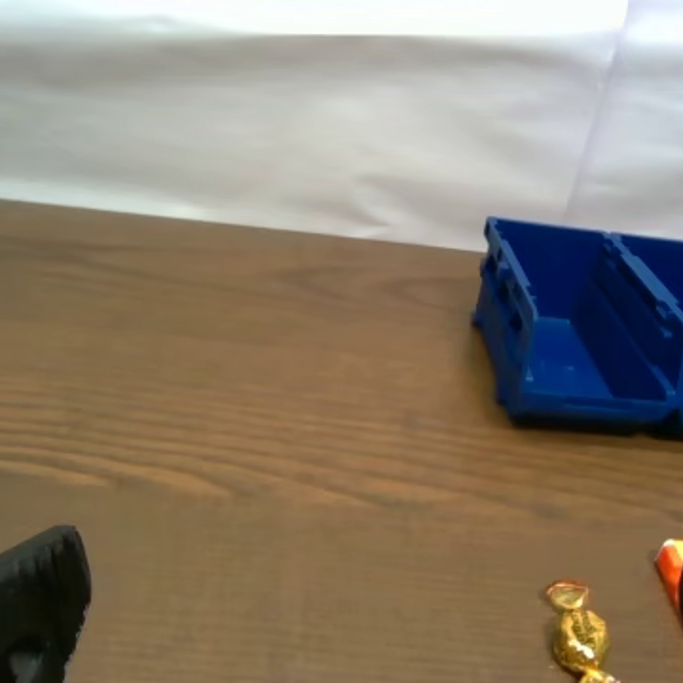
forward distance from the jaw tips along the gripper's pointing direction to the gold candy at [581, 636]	4 inches
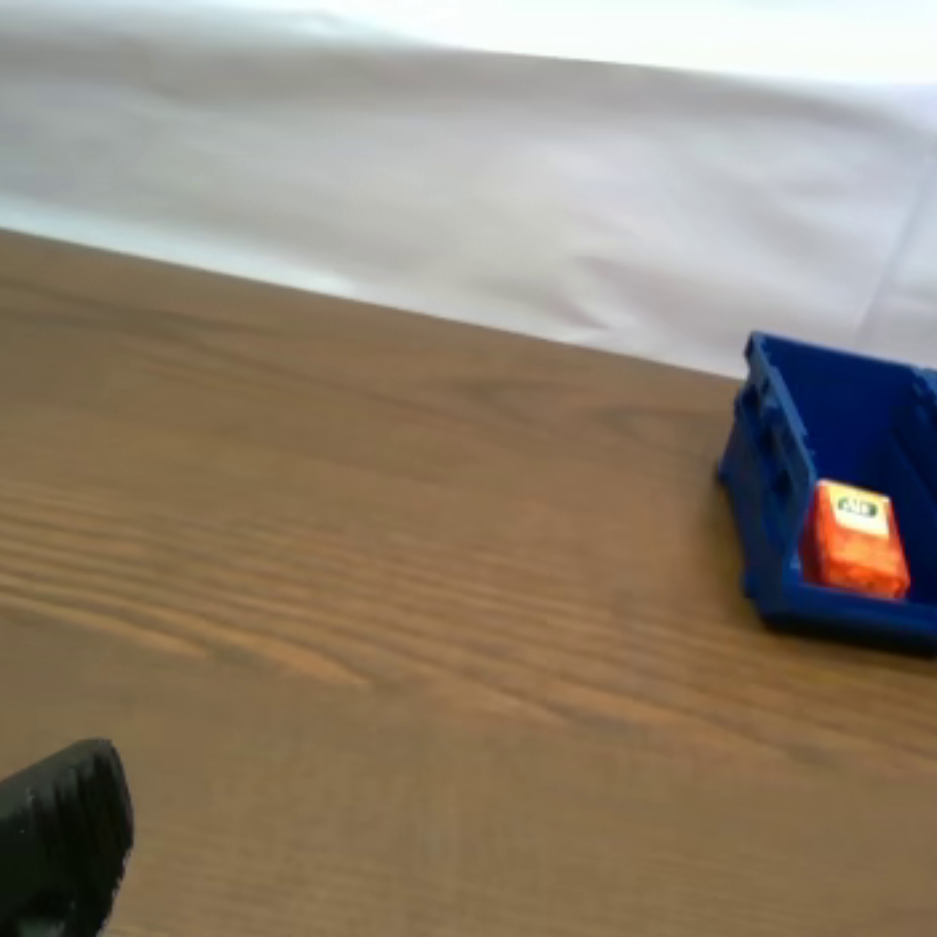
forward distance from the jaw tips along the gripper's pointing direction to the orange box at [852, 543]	10 inches
